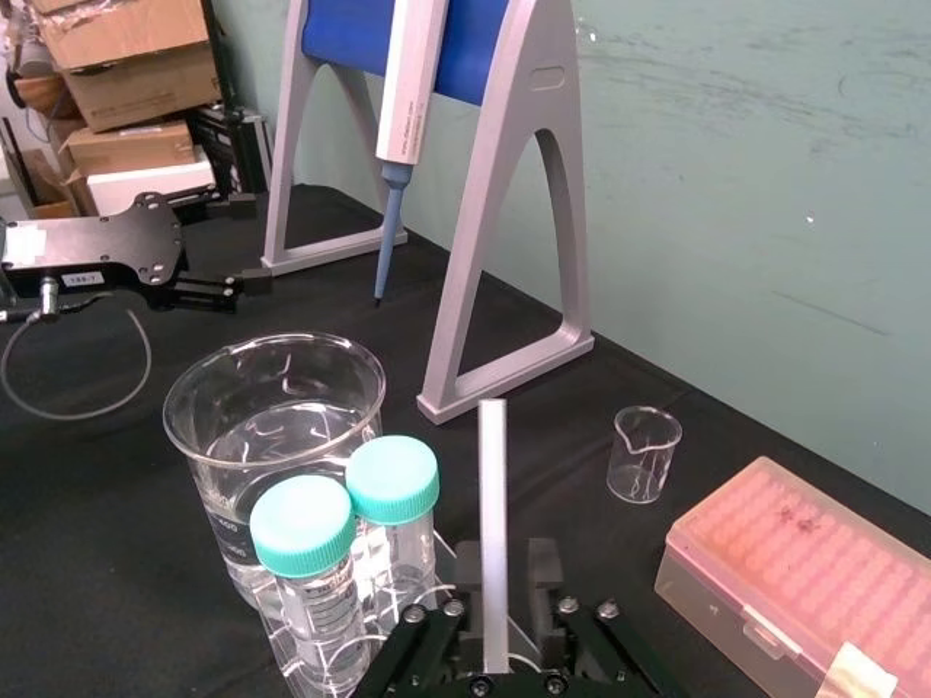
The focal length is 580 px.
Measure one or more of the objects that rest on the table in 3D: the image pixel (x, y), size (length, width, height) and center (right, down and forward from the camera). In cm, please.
1. small glass beaker: [646, 439]; [3.9, 3.7, 4.9]; [10.9, 6.8, 35.4] cm

